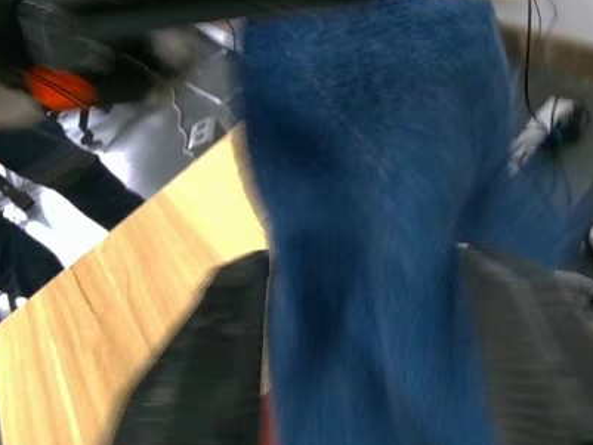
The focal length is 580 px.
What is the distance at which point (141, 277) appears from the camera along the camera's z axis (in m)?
0.463

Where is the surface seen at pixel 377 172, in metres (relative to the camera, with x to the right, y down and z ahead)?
(0.015, -0.009, 0.105)

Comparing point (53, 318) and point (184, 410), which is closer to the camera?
point (184, 410)

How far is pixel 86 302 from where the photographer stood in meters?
0.472

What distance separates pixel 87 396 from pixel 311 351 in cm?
32.3

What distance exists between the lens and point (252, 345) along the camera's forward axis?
0.078 m

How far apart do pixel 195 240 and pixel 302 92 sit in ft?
1.217

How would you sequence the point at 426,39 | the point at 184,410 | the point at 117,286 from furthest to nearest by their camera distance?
the point at 117,286 → the point at 426,39 → the point at 184,410

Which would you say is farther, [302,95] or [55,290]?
[55,290]

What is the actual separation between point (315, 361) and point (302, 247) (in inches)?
0.98

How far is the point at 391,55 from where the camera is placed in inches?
3.96

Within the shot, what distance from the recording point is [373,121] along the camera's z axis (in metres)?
0.104

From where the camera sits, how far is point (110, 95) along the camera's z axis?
11.5 cm

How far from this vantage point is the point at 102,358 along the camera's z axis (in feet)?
1.363

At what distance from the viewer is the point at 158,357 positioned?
0.076 metres

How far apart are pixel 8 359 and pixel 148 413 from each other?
0.457 metres

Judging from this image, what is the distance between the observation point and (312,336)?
0.120 m

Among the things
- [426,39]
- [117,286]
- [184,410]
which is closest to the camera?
[184,410]

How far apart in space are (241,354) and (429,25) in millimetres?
64

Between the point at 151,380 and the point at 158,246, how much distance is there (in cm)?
42.1

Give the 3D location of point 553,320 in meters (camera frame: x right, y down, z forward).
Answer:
(0.033, 0.012, 0.072)

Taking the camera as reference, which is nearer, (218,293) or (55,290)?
(218,293)

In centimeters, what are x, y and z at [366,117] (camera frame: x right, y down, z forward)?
(1.3, -1.9, 10.4)
